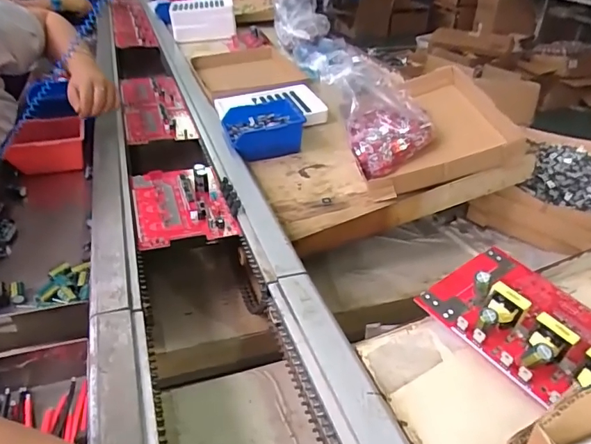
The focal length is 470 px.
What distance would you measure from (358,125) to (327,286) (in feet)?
0.952

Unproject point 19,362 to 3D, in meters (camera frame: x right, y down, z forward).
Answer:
(-0.259, 0.132, 0.445)

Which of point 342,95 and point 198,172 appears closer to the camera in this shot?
point 198,172

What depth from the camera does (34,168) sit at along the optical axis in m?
0.818

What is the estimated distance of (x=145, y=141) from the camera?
88.9 cm

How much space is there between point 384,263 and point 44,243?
1.716 ft

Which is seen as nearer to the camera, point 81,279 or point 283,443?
point 283,443

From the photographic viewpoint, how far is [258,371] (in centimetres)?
55.3

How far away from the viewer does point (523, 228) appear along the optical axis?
0.767 metres

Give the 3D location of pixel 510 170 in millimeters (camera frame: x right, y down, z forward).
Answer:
(309, -74, 679)

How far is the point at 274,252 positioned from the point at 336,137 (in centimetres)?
39.5

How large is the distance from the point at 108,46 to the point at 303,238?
1.495 metres

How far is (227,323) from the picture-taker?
62.0 cm

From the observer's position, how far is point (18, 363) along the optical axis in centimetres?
44.5

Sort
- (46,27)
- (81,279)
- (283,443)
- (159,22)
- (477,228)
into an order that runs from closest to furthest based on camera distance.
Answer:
(283,443) → (81,279) → (477,228) → (46,27) → (159,22)

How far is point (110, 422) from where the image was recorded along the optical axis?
36.8 centimetres

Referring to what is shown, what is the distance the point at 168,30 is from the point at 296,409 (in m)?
1.703

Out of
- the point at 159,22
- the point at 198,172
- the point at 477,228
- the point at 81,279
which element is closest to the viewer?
the point at 81,279

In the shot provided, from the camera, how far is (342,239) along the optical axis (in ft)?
2.166

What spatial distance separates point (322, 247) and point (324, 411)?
28.8 cm

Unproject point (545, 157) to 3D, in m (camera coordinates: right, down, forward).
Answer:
(0.468, -0.120, 0.885)

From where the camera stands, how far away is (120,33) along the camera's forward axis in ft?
5.284

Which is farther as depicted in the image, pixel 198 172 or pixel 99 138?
pixel 99 138
